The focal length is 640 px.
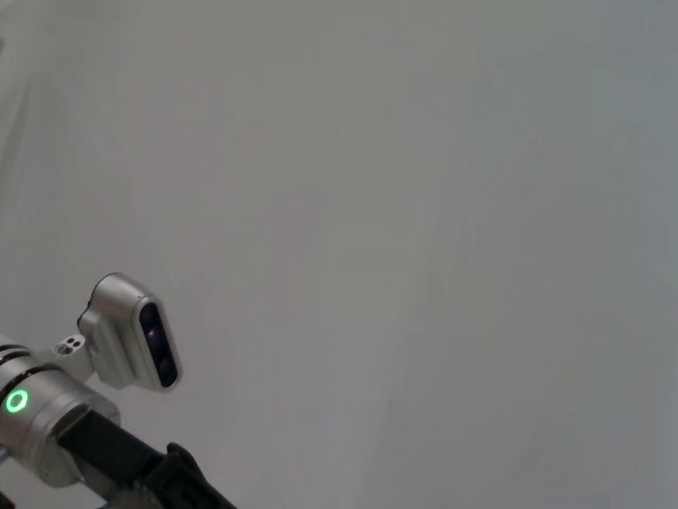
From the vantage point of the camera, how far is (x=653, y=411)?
501mm
